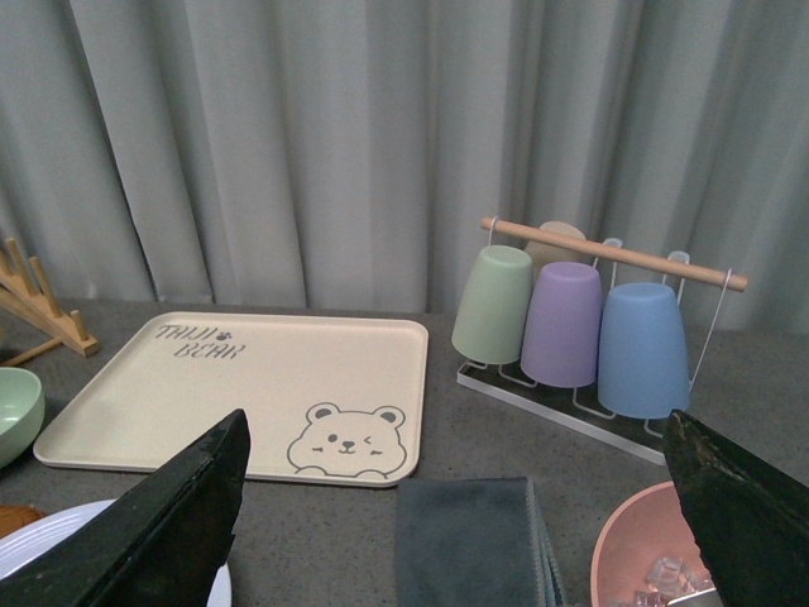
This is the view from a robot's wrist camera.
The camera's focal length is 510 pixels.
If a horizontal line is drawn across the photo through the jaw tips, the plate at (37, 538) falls below it.
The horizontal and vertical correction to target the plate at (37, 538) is 287 mm to the left and 269 mm down.
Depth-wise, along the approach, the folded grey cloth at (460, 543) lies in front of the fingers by 174 mm.
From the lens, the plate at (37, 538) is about 378 mm away.
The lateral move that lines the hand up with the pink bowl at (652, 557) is 163 mm to the right.
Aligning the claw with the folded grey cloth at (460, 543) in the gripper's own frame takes 35 mm to the right and 287 mm down.
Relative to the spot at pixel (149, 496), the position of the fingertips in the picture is higher.
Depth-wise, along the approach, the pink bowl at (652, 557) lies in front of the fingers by 139 mm.
